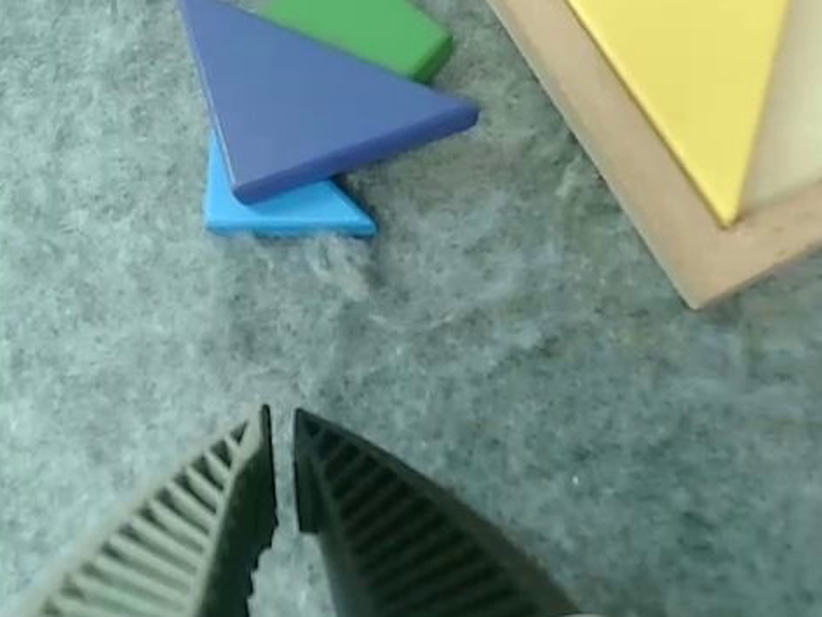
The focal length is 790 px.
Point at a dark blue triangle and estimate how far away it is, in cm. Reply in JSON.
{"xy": [305, 108], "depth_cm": 14.2}
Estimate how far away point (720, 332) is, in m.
0.141
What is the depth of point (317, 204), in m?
0.147
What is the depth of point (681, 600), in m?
0.135
